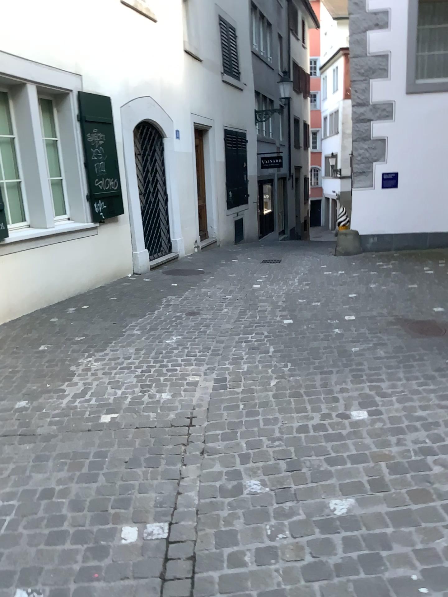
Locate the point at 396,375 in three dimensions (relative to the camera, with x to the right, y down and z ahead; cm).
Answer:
(114, 55, 327)

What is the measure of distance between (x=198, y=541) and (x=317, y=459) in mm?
738

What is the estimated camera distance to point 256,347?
415 centimetres

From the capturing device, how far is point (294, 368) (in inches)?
142

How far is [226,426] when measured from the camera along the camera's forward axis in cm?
286

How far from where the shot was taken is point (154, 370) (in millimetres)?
3787

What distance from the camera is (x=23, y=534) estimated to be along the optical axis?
203 centimetres

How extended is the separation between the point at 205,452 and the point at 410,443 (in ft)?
3.38

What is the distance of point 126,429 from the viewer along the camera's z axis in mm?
2891

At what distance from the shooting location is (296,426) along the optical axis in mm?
2756

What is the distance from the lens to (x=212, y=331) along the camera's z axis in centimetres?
469

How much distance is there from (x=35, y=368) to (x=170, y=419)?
1488 millimetres

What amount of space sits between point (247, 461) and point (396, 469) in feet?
2.31

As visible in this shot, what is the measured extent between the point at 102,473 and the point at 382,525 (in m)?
1.32

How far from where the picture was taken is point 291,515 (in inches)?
80.0

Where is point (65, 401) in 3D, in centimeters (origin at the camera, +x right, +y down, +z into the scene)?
(-104, 72, 330)

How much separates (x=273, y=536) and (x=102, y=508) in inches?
30.3

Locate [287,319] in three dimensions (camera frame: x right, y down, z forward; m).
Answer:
(0.62, 0.27, 4.84)
